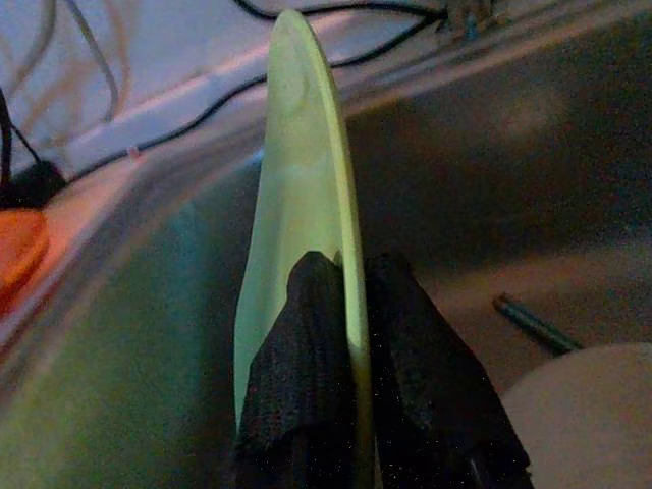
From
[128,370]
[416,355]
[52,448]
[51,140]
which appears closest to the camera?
[416,355]

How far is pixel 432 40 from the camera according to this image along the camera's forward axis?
26.1cm

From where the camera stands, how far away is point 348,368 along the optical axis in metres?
0.066

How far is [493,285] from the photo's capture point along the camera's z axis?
29.5 cm

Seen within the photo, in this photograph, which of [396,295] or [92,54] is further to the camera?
[92,54]

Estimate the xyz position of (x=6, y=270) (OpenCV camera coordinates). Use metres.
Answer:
(-0.188, 0.019, 0.242)

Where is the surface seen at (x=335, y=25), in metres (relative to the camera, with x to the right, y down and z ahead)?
(0.008, -0.148, 0.285)

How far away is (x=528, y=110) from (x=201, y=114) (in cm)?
24.5

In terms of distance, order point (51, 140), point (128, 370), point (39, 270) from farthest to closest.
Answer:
point (51, 140) → point (39, 270) → point (128, 370)

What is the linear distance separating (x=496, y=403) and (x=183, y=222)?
0.231 m

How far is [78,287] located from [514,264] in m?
0.278

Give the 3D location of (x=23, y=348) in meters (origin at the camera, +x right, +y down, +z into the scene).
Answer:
(-0.138, 0.051, 0.187)

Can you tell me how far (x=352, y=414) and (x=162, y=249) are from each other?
21.4 cm

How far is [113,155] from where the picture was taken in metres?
0.364

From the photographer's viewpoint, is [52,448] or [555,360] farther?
[555,360]

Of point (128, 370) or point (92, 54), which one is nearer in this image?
point (128, 370)

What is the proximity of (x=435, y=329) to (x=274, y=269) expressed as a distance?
0.419 feet

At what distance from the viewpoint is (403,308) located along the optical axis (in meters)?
0.070

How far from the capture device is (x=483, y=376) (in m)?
0.063

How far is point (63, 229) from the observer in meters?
0.289

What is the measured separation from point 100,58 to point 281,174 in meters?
0.246

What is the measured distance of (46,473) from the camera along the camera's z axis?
0.170 metres

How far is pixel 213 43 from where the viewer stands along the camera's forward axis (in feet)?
1.026
